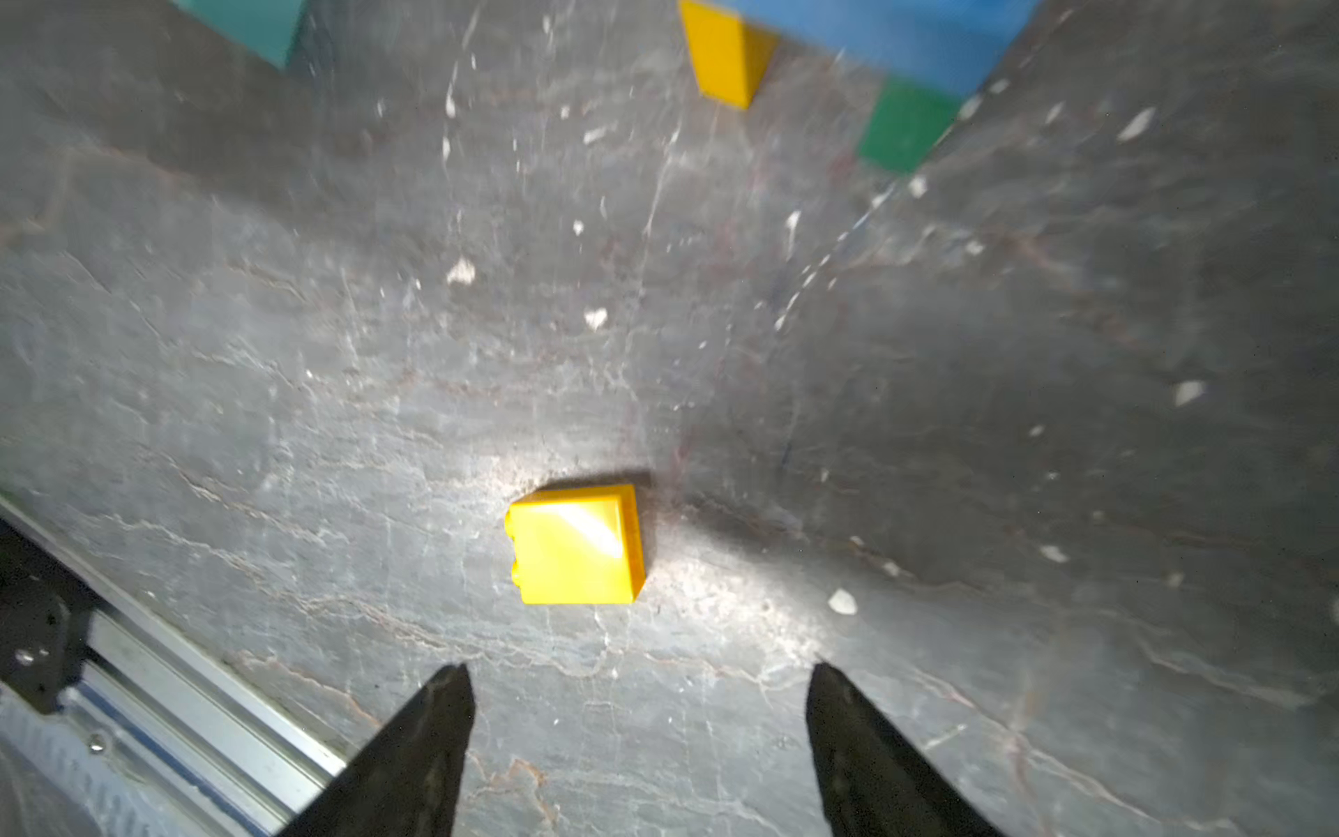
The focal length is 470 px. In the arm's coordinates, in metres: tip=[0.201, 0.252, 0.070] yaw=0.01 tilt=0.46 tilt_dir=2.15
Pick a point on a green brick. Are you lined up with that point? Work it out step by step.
Green brick: at (890, 134)
Spot straight below the gripper: (696, 570)
Error right in the picture ≈ 0.050 m
Error up in the picture ≈ 0.115 m
Picture right, in the arm's axes = (cos(yaw), sin(yaw)) = (cos(0.01), sin(0.01)) = (1.000, 0.010)
Picture up, in the arm's axes = (-sin(yaw), cos(yaw)) = (-0.010, 1.000)
Move = error right * picture right + error up * picture up = 0.050 * (1.000, 0.010) + 0.115 * (-0.010, 1.000) = (0.049, 0.116) m
Goal = tip + move = (0.201, 0.252) + (0.049, 0.116) = (0.250, 0.368) m
Length of the move = sqrt(0.049^2 + 0.116^2) = 0.126 m
Lined up (within 0.02 m)? 0.126 >= 0.02, so no
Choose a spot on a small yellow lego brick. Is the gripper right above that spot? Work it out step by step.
Small yellow lego brick: at (574, 530)
Spot straight below the gripper: (696, 570)
Error right in the picture ≈ -0.035 m
Error up in the picture ≈ 0.014 m
Picture right, in the arm's axes = (cos(yaw), sin(yaw)) = (cos(0.01), sin(0.01)) = (1.000, 0.010)
Picture up, in the arm's axes = (-sin(yaw), cos(yaw)) = (-0.010, 1.000)
Move = error right * picture right + error up * picture up = -0.035 * (1.000, 0.010) + 0.014 * (-0.010, 1.000) = (-0.035, 0.014) m
Goal = tip + move = (0.201, 0.252) + (-0.035, 0.014) = (0.166, 0.266) m
Length of the move = sqrt((-0.035)^2 + 0.014^2) = 0.038 m
Lined up (within 0.02 m)? 0.038 >= 0.02, so no
